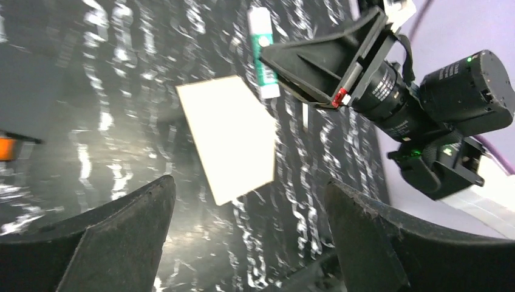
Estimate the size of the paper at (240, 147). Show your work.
True size ~ 22.5 cm
Edge pixels: (217, 79), (254, 189)
Size in the image = sqrt((254 - 217)**2 + (189 - 79)**2) = 116 px
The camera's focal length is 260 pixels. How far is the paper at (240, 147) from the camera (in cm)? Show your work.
Distance = focal length * true size / size in the image = 260 * 22.5 / 116 = 50.4 cm
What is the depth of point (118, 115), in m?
0.398
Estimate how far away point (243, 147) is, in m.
0.519
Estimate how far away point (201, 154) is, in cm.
46.7
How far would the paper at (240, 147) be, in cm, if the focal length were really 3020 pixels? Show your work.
Distance = focal length * true size / size in the image = 3020 * 22.5 / 116 = 585.8 cm
